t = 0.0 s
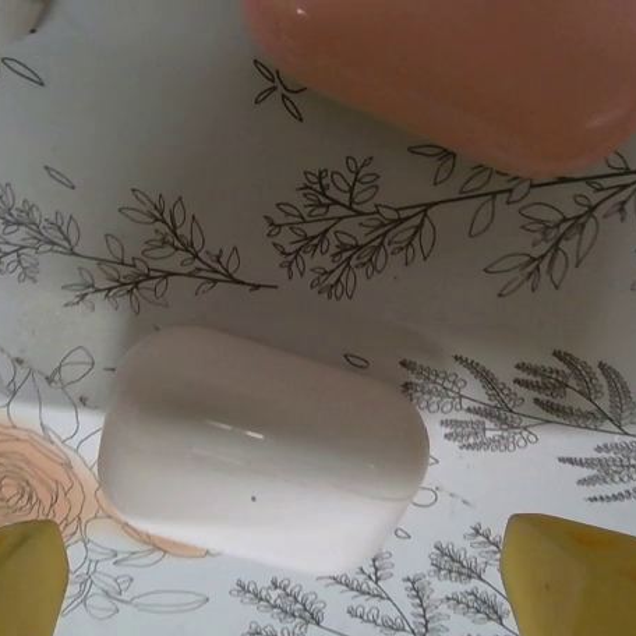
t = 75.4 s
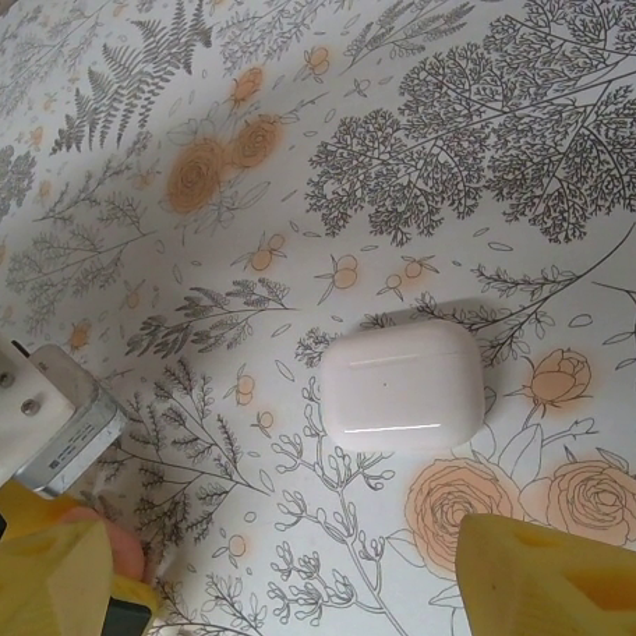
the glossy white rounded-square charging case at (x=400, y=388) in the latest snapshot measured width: 0.057 meters.
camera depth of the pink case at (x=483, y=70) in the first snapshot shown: 0.068 meters.
